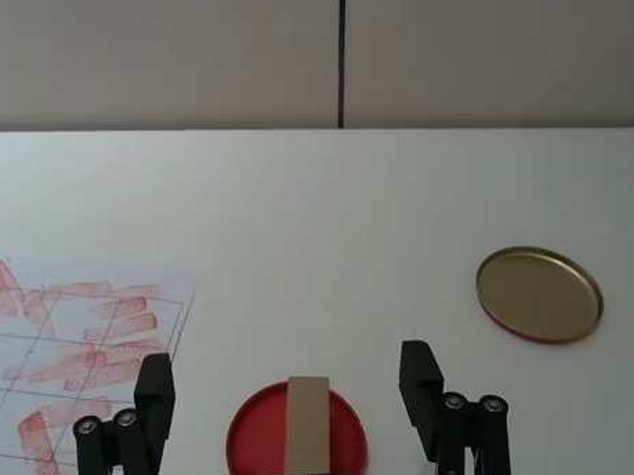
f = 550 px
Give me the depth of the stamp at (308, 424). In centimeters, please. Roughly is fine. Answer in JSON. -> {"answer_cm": 22}
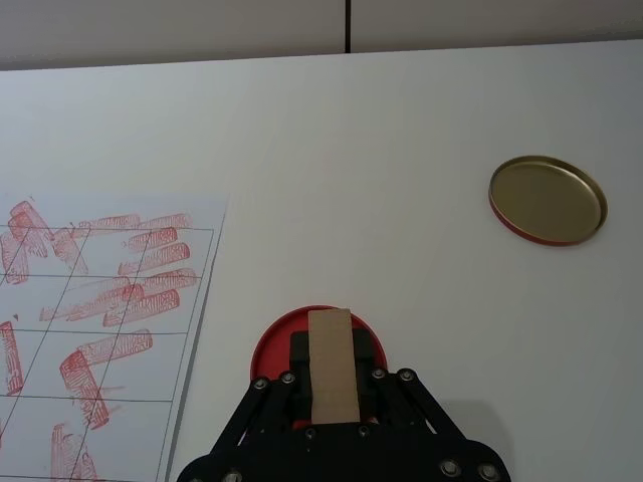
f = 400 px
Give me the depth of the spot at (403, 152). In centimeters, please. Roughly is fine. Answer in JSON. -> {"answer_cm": 27}
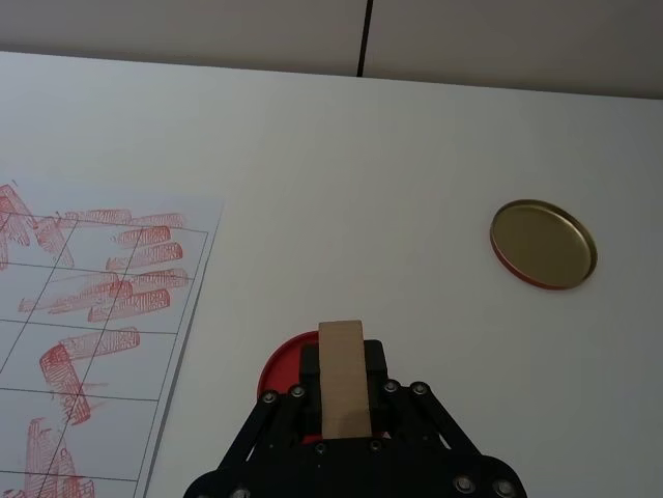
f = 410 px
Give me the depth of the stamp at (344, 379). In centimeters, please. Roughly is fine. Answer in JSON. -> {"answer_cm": 15}
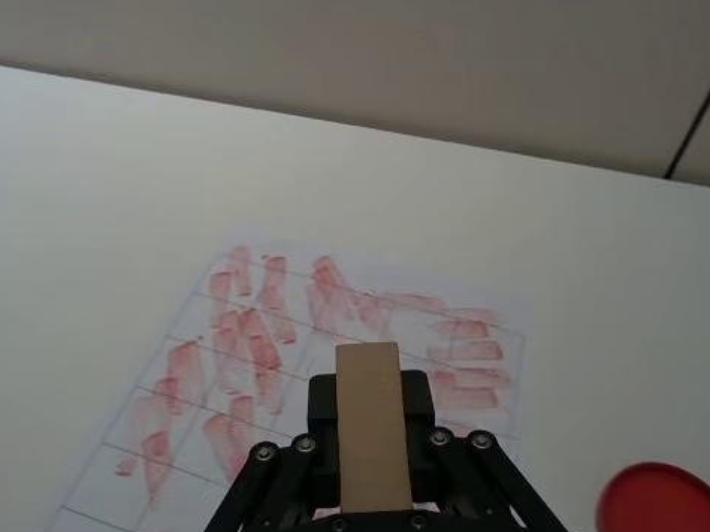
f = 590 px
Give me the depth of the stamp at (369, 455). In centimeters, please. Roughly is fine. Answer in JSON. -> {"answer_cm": 15}
